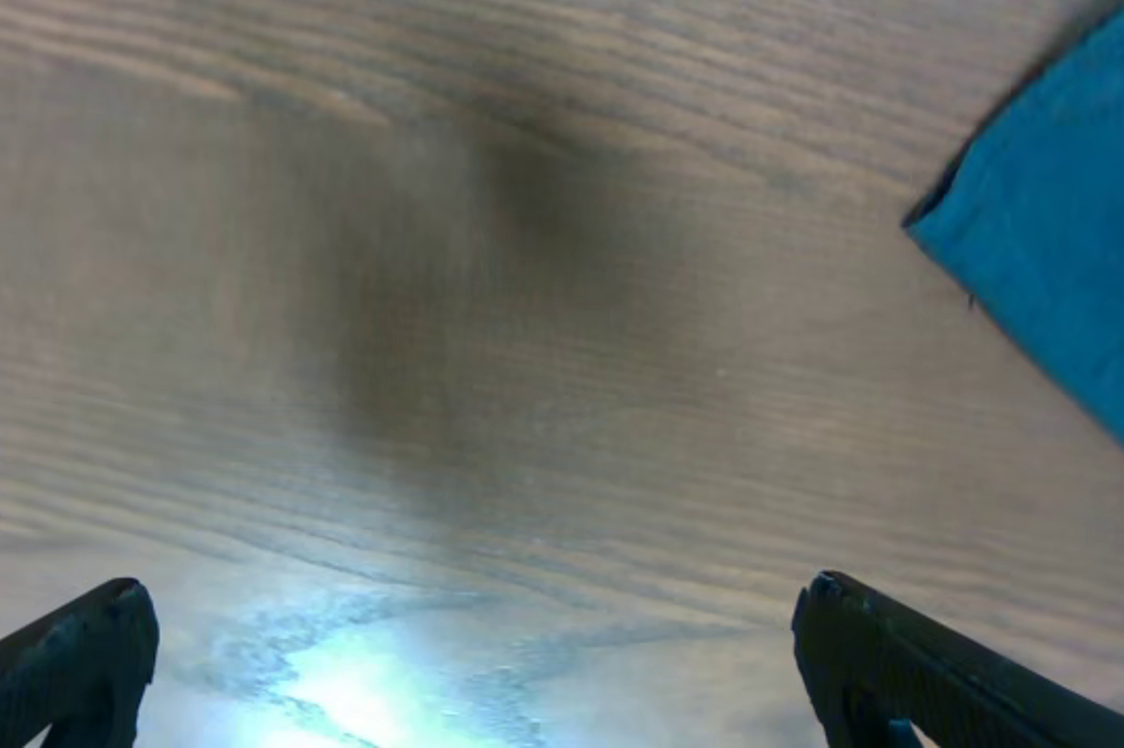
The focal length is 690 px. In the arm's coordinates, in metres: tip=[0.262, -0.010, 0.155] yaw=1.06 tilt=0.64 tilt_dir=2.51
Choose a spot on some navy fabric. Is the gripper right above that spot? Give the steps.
Navy fabric: pixel (1030, 221)
Spot straight below the gripper: (433, 535)
Gap right in the image ≈ 0.257 m
Gap up in the image ≈ 0.135 m
Image right, in the arm's axes = (cos(yaw), sin(yaw)) = (cos(1.06), sin(1.06)) = (0.489, 0.872)
Image up, in the arm's axes = (-sin(yaw), cos(yaw)) = (-0.872, 0.489)
Move = gap right × image right + gap up × image up = 0.257 × (0.489, 0.872) + 0.135 × (-0.872, 0.489) = (0.008, 0.290) m
Target = tip + move = (0.262, -0.010) + (0.008, 0.290) = (0.270, 0.280) m
Length of the move = √(0.008² + 0.290²) = 0.290 m
Lined up (within 0.02 m)? 0.290 ≥ 0.02, so no
